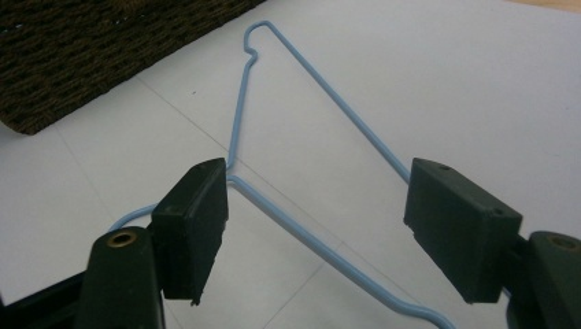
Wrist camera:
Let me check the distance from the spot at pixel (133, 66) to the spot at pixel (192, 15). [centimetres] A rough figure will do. approx. 9cm
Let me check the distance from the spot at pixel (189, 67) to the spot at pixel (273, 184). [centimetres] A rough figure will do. approx. 19cm
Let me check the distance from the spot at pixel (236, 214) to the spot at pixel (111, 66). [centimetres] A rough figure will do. approx. 23cm
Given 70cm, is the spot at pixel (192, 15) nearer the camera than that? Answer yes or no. yes
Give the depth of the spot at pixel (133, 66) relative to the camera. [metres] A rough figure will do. approx. 0.32m
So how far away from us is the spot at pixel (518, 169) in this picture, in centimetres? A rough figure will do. approx. 18cm
